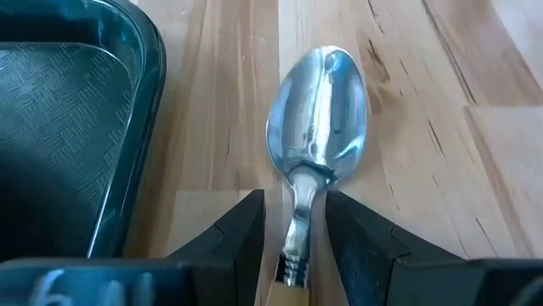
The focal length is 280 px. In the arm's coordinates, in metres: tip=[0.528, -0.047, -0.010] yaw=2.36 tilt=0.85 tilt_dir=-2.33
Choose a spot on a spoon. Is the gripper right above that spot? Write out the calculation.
Spoon: at (316, 137)
Where the gripper would land: (298, 203)
Error right in the image ≈ 0.006 m
Error up in the image ≈ 0.019 m
Image right, in the arm's axes = (cos(yaw), sin(yaw)) = (cos(2.36), sin(2.36)) = (-0.710, 0.704)
Image up, in the arm's axes = (-sin(yaw), cos(yaw)) = (-0.704, -0.710)
Move = error right · image right + error up · image up = 0.006 · (-0.710, 0.704) + 0.019 · (-0.704, -0.710) = (-0.018, -0.009) m
New position = tip + move = (0.528, -0.047) + (-0.018, -0.009) = (0.510, -0.056) m
Distance to move = √((-0.018)² + (-0.009)²) = 0.02012 m
Lined up (within 0.02 m)? 0.02012 ≥ 0.02, so no
